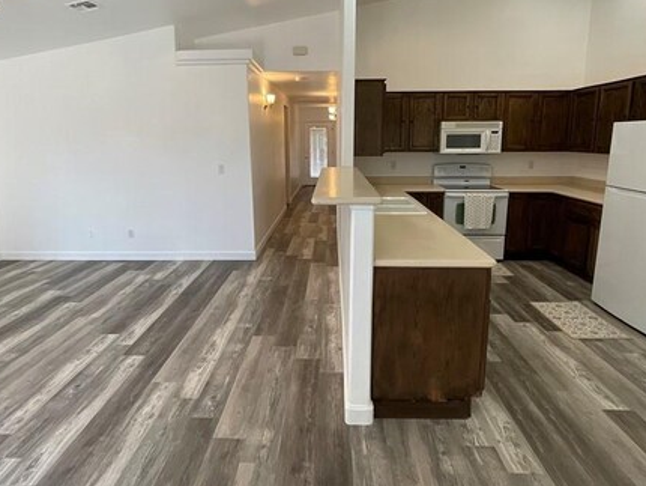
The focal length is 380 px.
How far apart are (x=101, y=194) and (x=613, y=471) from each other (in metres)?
5.28

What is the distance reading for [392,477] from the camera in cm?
192

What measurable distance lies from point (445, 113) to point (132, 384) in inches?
173

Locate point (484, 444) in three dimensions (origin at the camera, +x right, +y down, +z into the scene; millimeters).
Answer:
(830, 1017, 2111)

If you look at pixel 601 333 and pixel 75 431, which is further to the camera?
pixel 601 333

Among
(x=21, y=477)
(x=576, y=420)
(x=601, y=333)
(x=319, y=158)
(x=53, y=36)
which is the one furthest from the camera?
(x=319, y=158)

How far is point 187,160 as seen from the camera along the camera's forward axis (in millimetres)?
4585

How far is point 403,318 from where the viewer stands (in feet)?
7.02

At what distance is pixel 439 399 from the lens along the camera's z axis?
88.6 inches

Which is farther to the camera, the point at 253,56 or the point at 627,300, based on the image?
the point at 253,56

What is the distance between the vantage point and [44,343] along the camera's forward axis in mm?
3034

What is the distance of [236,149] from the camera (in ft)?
14.9

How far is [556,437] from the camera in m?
2.15

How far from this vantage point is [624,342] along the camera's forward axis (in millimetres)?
3070

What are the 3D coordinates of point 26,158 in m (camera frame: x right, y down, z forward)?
(-3.71, -1.08, 4.60)

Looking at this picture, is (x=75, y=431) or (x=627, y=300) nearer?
(x=75, y=431)

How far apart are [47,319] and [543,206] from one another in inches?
215

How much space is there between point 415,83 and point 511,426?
4050 mm

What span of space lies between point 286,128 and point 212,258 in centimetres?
397

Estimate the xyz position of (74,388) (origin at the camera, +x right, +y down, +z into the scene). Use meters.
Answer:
(-1.59, 0.91, 2.52)

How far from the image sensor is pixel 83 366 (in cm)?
276

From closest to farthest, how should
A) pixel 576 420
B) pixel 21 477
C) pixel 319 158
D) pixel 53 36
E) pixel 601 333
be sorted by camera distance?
pixel 21 477 → pixel 576 420 → pixel 601 333 → pixel 53 36 → pixel 319 158

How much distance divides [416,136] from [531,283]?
2177 millimetres
